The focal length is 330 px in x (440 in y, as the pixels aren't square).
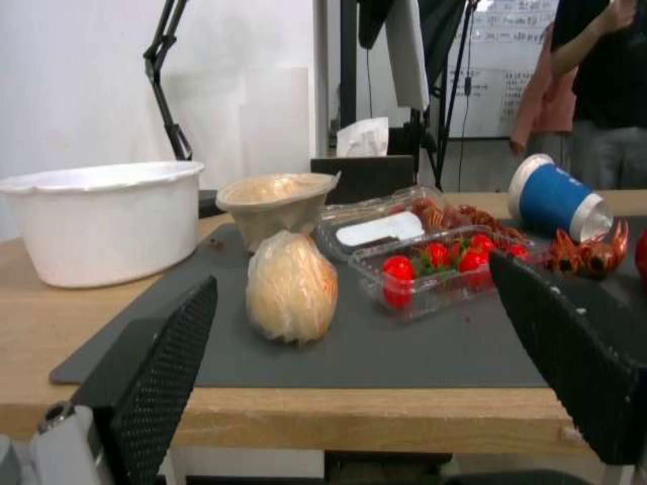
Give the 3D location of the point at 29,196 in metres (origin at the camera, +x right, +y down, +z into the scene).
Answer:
(-0.300, -0.040, 0.331)

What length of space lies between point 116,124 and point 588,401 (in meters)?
0.979

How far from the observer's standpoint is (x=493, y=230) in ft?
1.395

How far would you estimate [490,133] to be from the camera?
245.6 centimetres

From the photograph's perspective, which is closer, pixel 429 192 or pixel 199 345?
pixel 199 345

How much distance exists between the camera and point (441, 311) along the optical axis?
0.990 feet

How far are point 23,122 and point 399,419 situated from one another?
107.2 cm

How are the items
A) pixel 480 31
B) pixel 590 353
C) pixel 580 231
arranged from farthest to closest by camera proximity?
pixel 480 31 → pixel 580 231 → pixel 590 353

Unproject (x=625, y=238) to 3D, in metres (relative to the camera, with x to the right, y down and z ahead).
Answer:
(0.350, -0.009, 0.374)

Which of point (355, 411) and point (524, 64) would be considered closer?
point (355, 411)

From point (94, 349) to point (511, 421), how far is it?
1.019 ft

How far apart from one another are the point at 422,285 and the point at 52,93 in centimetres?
97.7

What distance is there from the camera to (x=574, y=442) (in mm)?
190

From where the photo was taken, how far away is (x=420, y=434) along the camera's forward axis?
0.650 ft

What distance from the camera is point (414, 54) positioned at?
1.220m

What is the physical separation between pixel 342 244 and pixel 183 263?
0.692 feet

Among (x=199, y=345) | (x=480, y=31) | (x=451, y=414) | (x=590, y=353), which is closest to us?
(x=590, y=353)

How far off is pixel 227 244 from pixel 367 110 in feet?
7.616

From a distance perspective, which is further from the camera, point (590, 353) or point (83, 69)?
point (83, 69)

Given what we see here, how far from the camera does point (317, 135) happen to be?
82.1 cm

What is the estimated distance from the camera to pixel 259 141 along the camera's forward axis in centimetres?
78.1

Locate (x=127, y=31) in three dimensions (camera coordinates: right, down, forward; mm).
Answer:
(-466, -388, 772)

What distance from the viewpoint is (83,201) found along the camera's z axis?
335mm
